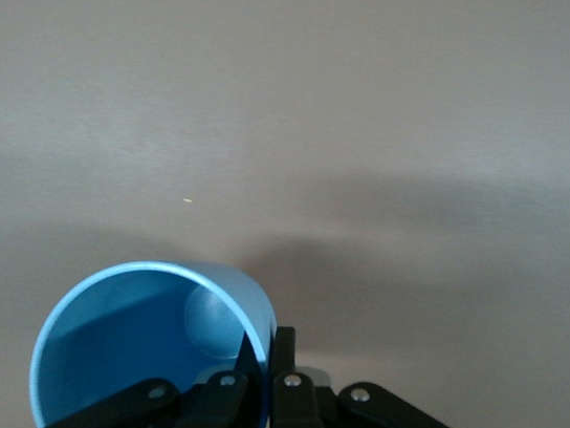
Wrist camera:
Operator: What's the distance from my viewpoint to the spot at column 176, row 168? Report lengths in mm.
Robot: 265
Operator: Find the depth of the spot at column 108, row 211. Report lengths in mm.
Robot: 268
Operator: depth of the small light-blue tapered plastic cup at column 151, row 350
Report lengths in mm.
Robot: 184
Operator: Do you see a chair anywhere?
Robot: No.
